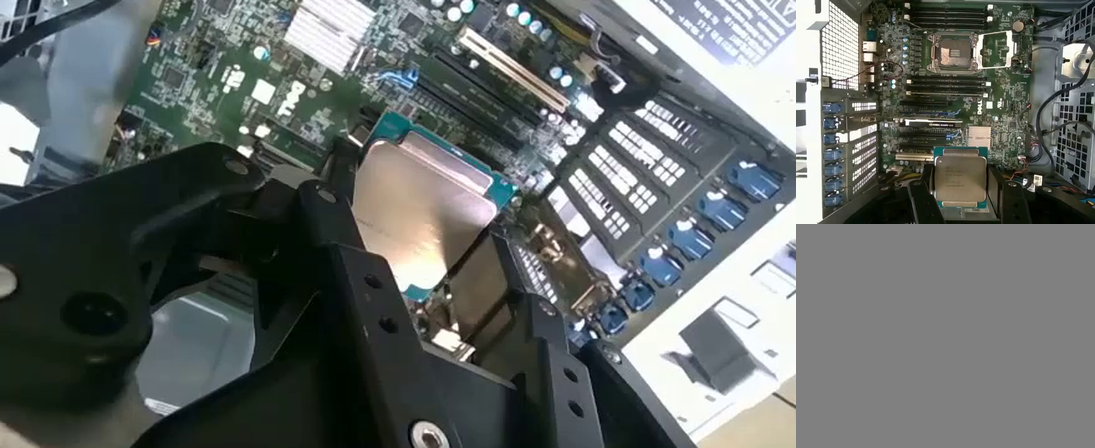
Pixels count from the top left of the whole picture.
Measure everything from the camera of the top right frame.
In the comparison between the cpu at (959, 178) and pixel (922, 60), the closer to the camera is the cpu at (959, 178).
From the lens, pixel (887, 134) is about 35.8 centimetres away.
Comparing pixel (818, 153) with pixel (926, 158), the nearer to the camera is pixel (818, 153).
Pixel (1037, 191) is at a depth of 10.8 centimetres.
The camera is separated from pixel (1001, 155) by 35.7 centimetres.
The depth at pixel (1014, 108) is 35.1 centimetres.
